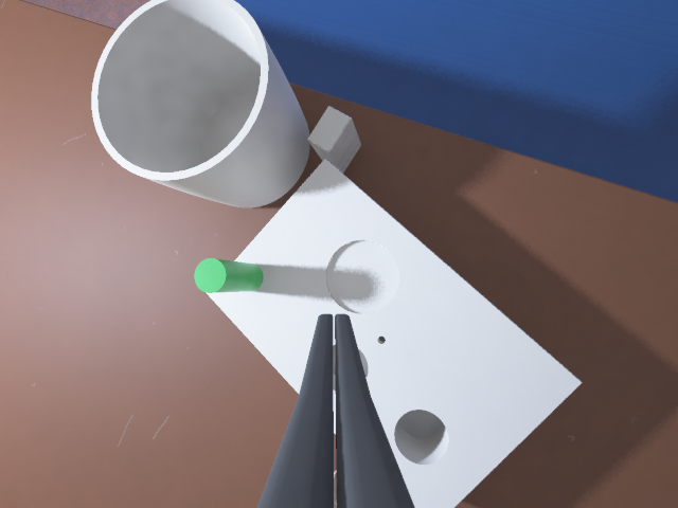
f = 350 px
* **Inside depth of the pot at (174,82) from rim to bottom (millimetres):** 105 mm
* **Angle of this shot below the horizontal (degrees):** 77°
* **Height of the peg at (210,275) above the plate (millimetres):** 52 mm
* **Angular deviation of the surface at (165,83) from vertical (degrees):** 3°
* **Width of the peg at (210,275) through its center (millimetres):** 20 mm
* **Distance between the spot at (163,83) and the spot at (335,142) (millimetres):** 149 mm
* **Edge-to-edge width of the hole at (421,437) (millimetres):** 34 mm
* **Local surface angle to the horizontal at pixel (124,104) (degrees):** 88°
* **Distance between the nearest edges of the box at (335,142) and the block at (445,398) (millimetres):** 5 mm
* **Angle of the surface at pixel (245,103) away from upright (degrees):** 90°
